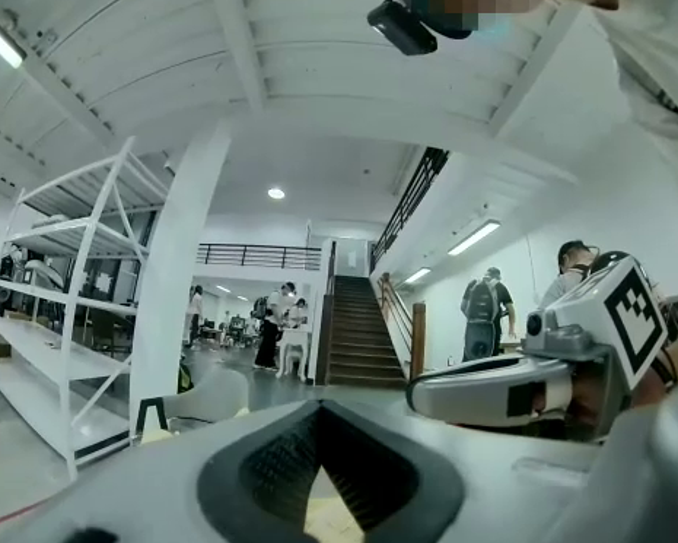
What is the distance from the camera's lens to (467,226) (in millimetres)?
3531

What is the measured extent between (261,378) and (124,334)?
5.988ft

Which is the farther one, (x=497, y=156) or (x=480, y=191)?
(x=480, y=191)

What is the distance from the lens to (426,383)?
0.120 m

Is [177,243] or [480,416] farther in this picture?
[177,243]

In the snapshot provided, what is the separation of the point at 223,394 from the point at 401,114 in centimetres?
231.1

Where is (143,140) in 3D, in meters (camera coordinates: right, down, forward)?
(-1.847, -1.362, 1.545)

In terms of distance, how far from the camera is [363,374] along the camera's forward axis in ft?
10.308

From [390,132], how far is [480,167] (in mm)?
1254

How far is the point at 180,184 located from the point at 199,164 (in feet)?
0.667

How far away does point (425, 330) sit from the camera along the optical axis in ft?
9.922

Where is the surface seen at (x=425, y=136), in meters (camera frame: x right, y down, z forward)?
(0.724, -1.123, 1.687)

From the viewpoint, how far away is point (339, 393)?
250.4 centimetres

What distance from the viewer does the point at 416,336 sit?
3001 millimetres

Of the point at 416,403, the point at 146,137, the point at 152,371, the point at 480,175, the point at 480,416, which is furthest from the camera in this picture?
the point at 480,175

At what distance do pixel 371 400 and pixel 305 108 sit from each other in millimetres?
3008

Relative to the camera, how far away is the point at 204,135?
4.617 ft

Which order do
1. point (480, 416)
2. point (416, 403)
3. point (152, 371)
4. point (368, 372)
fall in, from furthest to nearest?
point (368, 372), point (152, 371), point (416, 403), point (480, 416)

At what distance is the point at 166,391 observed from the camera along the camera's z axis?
104.8 centimetres

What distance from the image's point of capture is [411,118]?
5.469ft

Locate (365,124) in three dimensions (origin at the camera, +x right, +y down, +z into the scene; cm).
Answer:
(23.0, -118.2, 165.1)

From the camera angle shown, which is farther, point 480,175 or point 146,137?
point 480,175

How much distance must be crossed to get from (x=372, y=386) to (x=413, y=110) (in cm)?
323.1
